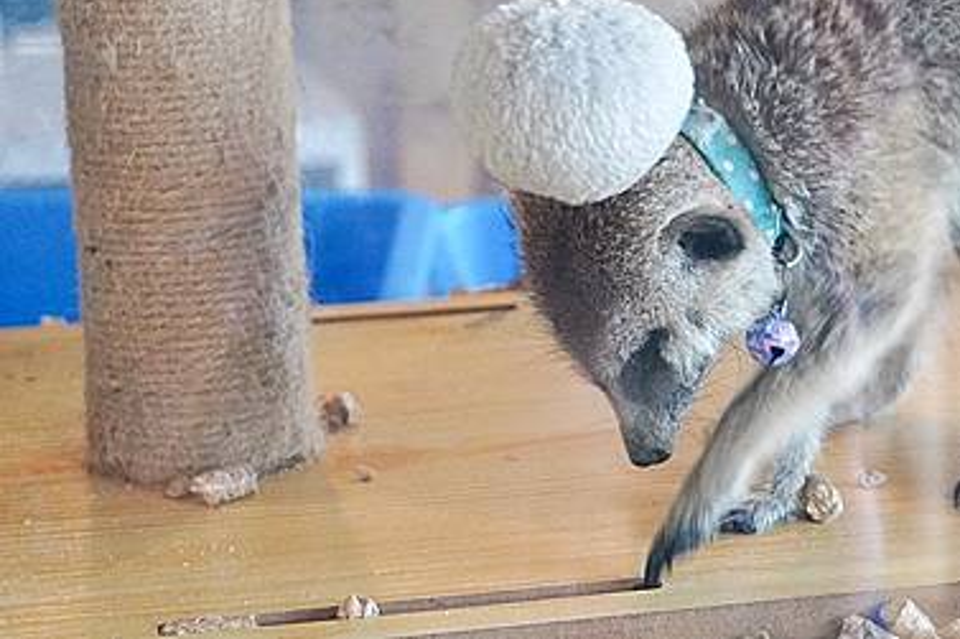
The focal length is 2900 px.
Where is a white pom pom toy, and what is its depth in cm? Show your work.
Location: (571, 92)
Edges: (451, 103), (693, 85)
Size in the image = sqrt((693 - 451)^2 + (103 - 85)^2) = 243 px
Real size ≈ 5.9 cm
Distance = focal length * real size / size in the image = 2900 * 5.9 / 243 = 70.4 cm
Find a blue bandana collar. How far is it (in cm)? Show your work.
Location: (762, 215)
Edges: (698, 98), (790, 360)
Size in the image = sqrt((790 - 698)^2 + (360 - 98)^2) = 278 px
Real size ≈ 7.3 cm
Distance = focal length * real size / size in the image = 2900 * 7.3 / 278 = 76.2 cm
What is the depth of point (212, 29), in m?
0.871
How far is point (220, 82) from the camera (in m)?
0.875
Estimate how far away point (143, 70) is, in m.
0.867
